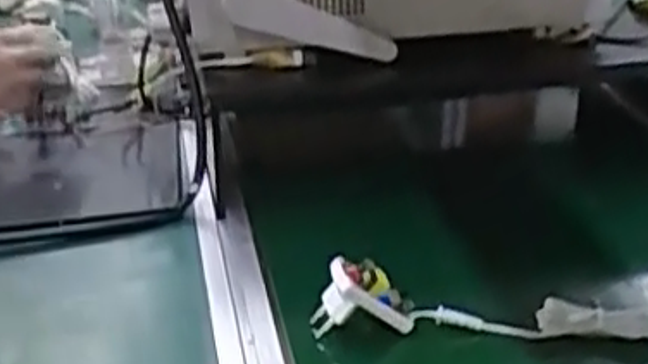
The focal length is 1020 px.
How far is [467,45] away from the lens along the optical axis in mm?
895

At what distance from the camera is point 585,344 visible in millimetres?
651

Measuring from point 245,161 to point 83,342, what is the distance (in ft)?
1.579

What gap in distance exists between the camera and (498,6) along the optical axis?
3.045ft

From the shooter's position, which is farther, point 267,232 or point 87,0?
point 87,0

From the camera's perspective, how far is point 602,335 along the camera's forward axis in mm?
653

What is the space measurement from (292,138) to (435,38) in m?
0.309

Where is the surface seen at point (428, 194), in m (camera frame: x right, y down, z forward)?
(0.132, 0.015, 1.282)

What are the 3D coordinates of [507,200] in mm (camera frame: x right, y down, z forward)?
(233, 24, 1280)

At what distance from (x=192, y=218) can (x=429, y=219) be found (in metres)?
0.518

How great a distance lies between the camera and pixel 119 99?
108.3cm

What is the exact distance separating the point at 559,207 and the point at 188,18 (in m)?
0.579

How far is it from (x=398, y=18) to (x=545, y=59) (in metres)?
0.138

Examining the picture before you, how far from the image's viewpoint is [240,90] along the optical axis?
885mm

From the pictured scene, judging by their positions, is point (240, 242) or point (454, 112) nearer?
point (240, 242)

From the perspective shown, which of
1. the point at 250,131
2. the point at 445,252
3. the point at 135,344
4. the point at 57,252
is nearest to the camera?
the point at 135,344

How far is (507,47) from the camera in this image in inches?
35.56

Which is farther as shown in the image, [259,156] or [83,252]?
[259,156]

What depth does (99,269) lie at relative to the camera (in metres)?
0.768

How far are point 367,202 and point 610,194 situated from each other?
29.7 centimetres

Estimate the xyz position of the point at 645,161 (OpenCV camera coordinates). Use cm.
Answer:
(32.8, -2.1, 102.6)

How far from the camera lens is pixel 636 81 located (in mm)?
870

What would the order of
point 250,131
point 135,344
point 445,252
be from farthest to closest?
point 445,252
point 250,131
point 135,344
